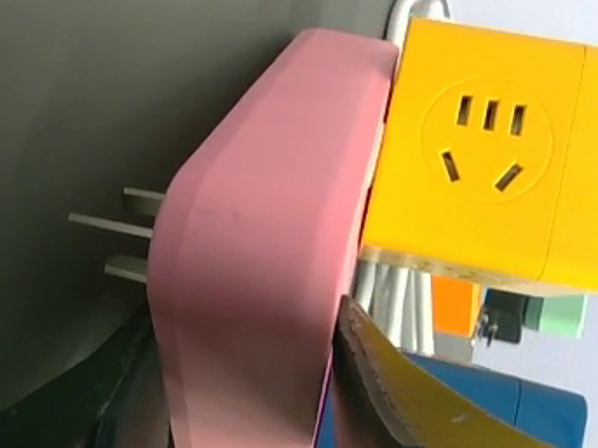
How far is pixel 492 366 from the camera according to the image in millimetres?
861

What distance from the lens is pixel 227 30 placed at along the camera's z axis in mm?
174

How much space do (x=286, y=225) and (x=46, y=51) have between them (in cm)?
5.5

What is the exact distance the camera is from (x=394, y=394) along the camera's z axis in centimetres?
9.3

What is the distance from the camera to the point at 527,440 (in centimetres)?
7.7

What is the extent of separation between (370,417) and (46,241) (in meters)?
0.07

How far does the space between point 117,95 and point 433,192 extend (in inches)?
2.78

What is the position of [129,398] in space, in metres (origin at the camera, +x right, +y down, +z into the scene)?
(-0.024, 0.025, 0.097)

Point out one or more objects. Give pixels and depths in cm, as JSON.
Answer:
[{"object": "pink plastic plug", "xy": [253, 281], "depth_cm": 10.0}]

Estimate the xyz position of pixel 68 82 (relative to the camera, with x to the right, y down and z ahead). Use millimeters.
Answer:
(-43, -26, 124)

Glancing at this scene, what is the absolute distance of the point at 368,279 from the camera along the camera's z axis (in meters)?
0.31

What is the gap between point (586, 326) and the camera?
2.747 feet

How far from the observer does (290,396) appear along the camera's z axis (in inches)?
4.60

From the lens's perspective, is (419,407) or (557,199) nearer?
(419,407)

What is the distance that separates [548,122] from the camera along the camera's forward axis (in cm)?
15.5

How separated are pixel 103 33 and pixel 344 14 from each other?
13.6 cm

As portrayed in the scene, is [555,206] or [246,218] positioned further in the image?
[555,206]
